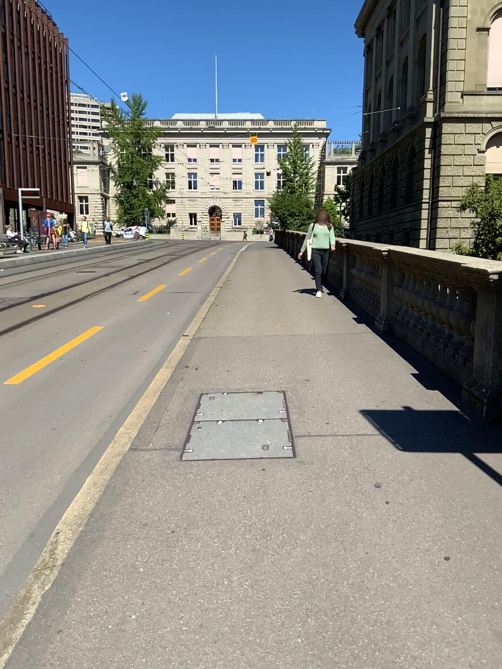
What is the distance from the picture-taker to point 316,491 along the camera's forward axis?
2949 millimetres

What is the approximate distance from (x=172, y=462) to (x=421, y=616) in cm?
177

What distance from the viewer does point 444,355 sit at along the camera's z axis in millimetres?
4949

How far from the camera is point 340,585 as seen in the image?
2.17 meters

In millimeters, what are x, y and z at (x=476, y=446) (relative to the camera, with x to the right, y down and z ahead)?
(1394, 713, 3463)

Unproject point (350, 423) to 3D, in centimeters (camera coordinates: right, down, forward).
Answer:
(70, 65, 395)

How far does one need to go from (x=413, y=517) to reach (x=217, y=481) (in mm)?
1068

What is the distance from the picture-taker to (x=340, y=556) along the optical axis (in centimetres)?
236

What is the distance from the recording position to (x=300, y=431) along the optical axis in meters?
3.81

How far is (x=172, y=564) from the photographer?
2.34 m

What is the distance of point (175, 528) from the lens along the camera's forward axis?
263cm

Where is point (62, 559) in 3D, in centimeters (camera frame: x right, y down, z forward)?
(-83, 99, 243)

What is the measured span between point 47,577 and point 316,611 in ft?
3.65

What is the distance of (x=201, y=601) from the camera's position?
211 centimetres

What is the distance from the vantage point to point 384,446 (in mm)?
3527

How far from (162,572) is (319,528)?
2.46 feet
